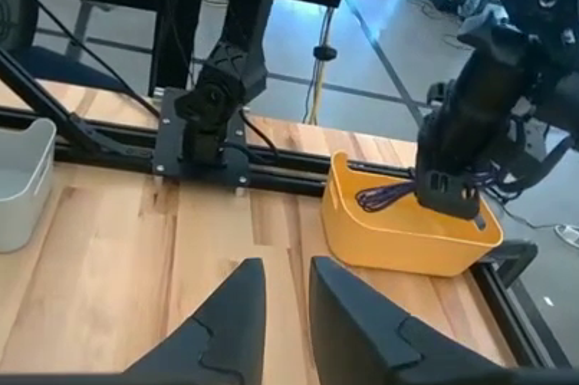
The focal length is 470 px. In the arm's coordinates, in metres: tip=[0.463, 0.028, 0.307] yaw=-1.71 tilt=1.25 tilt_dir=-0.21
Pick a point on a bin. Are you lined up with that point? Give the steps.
Bin: at (408, 236)
Spot straight below the gripper: below the image
Gap right in the image ≈ 0.227 m
Gap up in the image ≈ 0.298 m
Image right, in the arm's axes = (cos(yaw), sin(yaw)) = (cos(-1.71), sin(-1.71)) = (-0.139, -0.990)
Image up, in the arm's axes = (-sin(yaw), cos(yaw)) = (0.990, -0.139)
Move = gap right · image right + gap up · image up = 0.227 · (-0.139, -0.990) + 0.298 · (0.990, -0.139) = (0.263, -0.266) m
Target = tip + move = (0.463, 0.028) + (0.263, -0.266) = (0.726, -0.238) m
Distance to move = √(0.263² + (-0.266)²) = 0.374 m
Lined up (within 0.02 m)? 0.374 ≥ 0.02, so no
